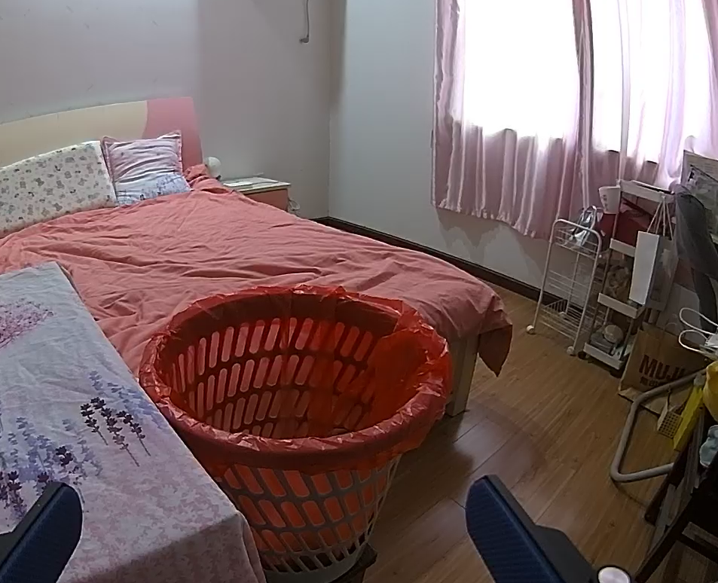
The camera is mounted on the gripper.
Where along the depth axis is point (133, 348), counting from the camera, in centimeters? Around 83.2 cm.
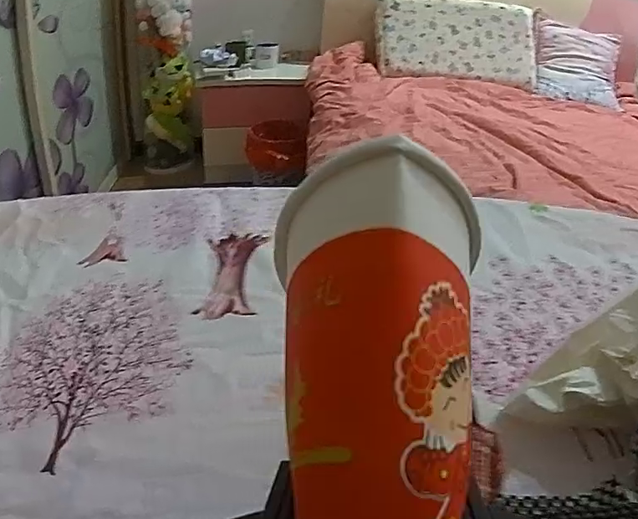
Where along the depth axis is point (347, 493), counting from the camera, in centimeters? Around 7.8 cm.
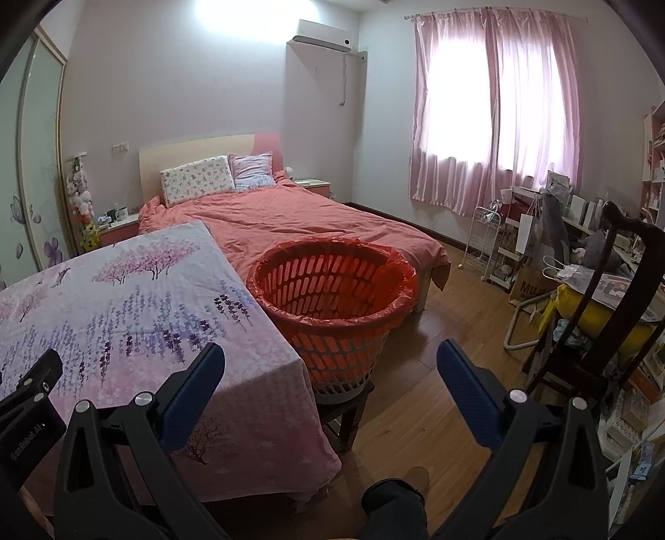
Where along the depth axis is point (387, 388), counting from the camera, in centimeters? Around 101.7 cm.
